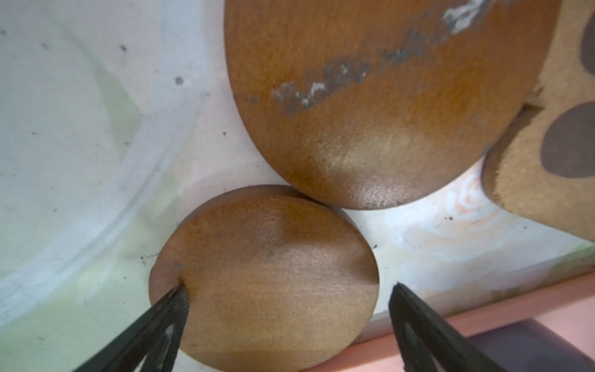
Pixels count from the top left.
the small brown disc at [273, 264] lateral position vs fingertips: 8 mm to the left
the small brown disc at [273, 264] distance from viewpoint: 95 mm
the small brown disc at [273, 264] vertical offset from gripper line, end-effector frame: 13 mm up
